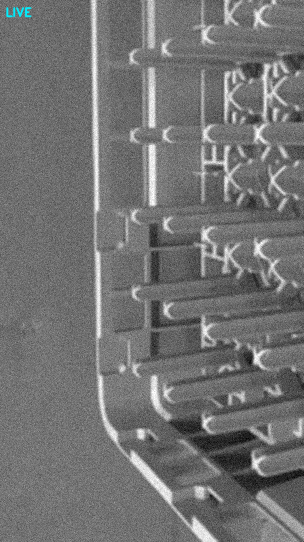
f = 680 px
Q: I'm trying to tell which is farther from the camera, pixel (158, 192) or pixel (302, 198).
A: pixel (158, 192)
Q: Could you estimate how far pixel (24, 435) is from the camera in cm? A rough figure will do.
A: approx. 61 centimetres
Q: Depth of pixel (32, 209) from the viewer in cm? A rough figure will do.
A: approx. 58 centimetres
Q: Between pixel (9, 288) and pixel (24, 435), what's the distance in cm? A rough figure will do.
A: approx. 13 centimetres
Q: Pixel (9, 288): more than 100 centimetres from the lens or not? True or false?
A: false
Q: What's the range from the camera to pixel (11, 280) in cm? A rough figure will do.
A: approx. 59 centimetres
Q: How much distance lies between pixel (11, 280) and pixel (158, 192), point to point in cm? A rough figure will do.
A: approx. 16 centimetres
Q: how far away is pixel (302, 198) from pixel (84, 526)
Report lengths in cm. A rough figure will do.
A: approx. 40 centimetres
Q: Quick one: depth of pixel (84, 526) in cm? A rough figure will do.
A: approx. 65 centimetres
